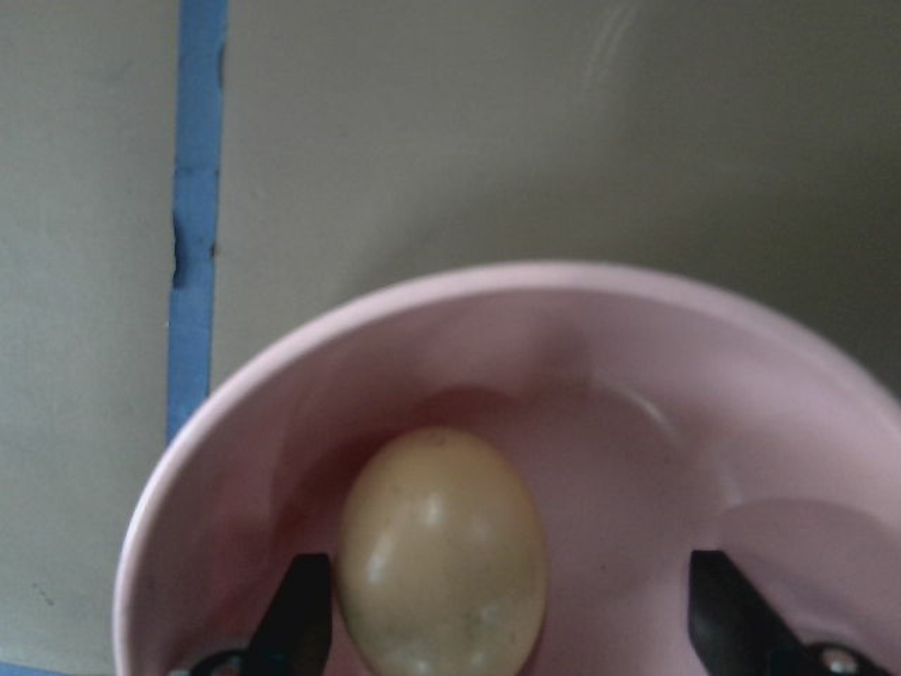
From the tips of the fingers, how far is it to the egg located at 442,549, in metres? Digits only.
0.045
